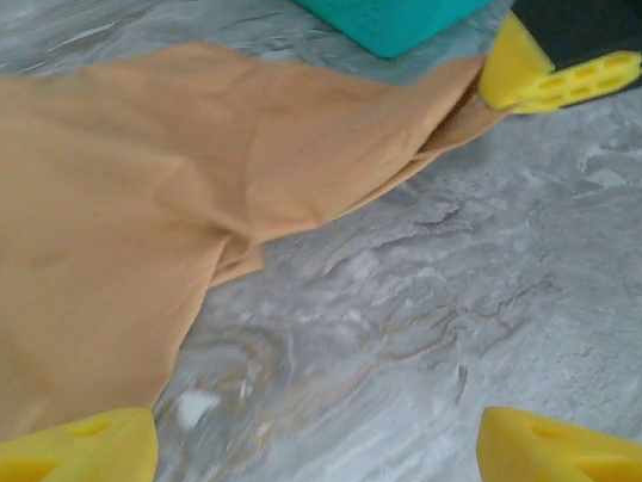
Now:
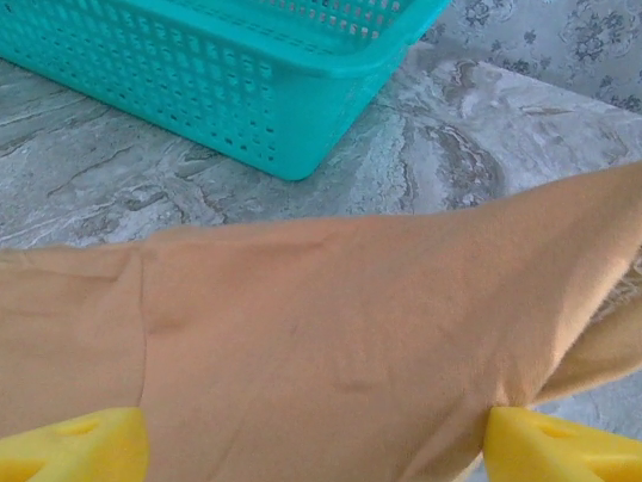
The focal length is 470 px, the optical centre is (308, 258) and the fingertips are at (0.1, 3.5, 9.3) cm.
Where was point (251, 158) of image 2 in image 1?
[357, 34]
